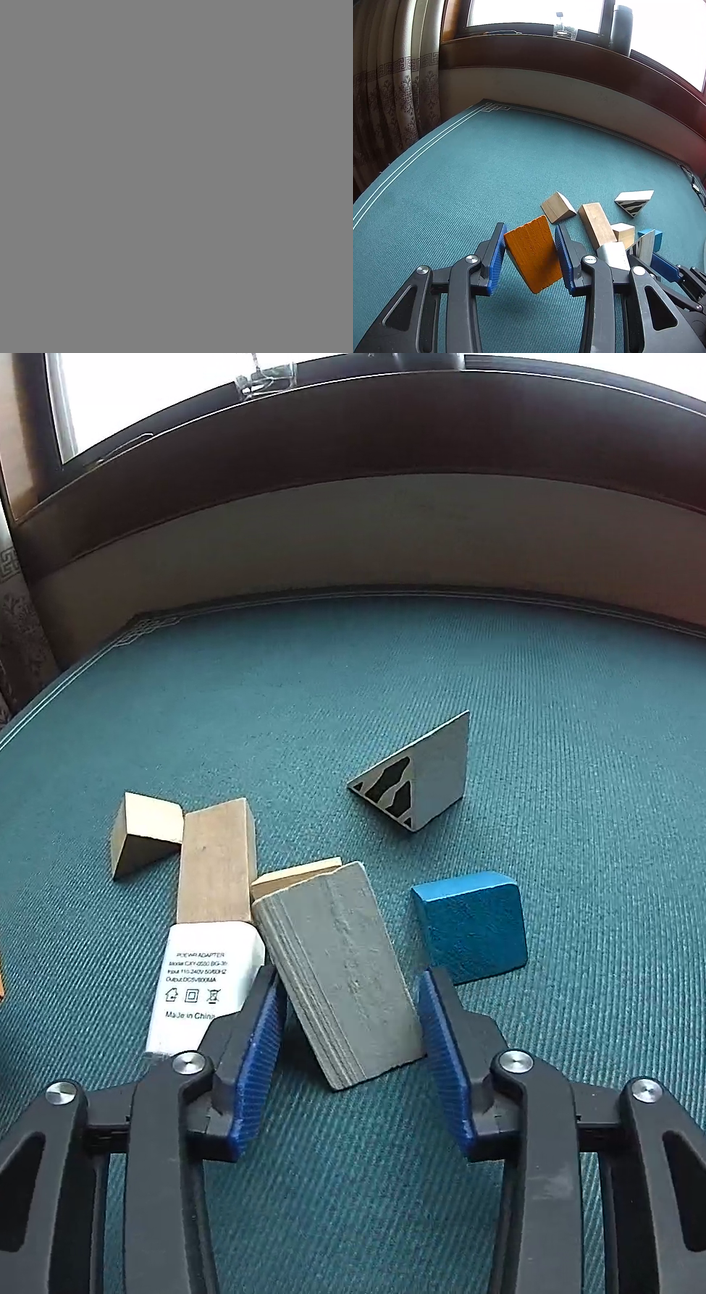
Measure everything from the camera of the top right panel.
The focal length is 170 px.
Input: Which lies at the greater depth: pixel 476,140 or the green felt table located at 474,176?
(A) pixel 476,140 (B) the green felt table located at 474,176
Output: (A) pixel 476,140
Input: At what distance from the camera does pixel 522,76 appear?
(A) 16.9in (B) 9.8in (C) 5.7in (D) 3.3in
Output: (A) 16.9in
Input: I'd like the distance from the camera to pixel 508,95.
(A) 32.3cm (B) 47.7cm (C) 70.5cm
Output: (B) 47.7cm
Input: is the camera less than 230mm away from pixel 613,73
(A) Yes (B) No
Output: (B) No
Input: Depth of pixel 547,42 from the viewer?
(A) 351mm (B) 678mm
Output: (A) 351mm
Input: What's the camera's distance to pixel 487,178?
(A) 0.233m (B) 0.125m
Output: (A) 0.233m
